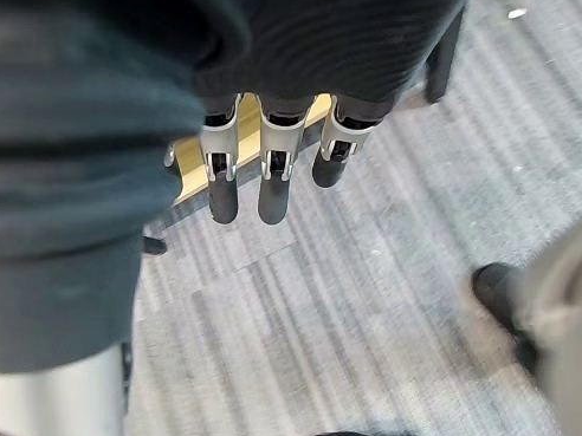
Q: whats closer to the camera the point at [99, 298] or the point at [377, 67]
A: point at [99, 298]
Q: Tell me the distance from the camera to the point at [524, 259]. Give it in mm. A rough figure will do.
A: 525
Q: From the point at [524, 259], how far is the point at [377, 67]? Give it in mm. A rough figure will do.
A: 544
